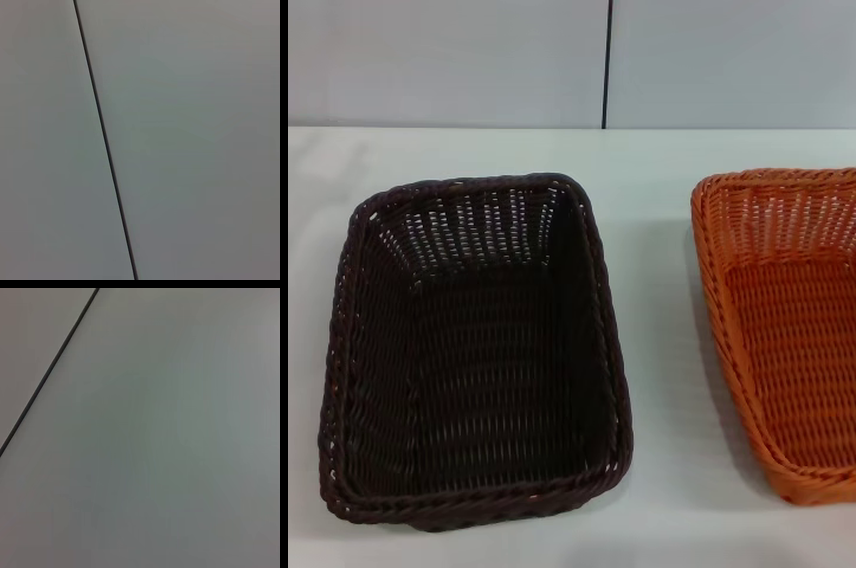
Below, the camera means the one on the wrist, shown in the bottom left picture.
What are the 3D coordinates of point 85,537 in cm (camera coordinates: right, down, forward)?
(-5.3, 10.7, 34.6)

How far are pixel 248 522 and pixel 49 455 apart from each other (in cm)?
25.1

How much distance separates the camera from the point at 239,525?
16.86 inches

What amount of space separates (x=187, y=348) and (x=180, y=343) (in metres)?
0.011

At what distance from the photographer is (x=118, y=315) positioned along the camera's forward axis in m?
0.419

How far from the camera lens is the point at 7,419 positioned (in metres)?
0.331

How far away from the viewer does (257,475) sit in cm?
45.6

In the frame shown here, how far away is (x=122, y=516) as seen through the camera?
366 millimetres

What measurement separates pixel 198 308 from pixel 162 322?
6.5 cm

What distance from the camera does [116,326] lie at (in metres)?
0.415

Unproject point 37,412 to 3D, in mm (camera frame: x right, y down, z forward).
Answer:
(-101, -15, 347)

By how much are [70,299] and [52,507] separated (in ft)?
0.734

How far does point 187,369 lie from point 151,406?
0.240ft

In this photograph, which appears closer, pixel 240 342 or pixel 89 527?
pixel 89 527

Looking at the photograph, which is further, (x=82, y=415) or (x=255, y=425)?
(x=255, y=425)

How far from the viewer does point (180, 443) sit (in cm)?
41.5

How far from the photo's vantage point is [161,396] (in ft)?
1.367

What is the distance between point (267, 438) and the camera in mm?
476

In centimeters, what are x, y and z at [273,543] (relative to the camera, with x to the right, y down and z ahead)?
(16.3, 14.1, 44.6)

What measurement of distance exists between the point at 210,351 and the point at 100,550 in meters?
0.278
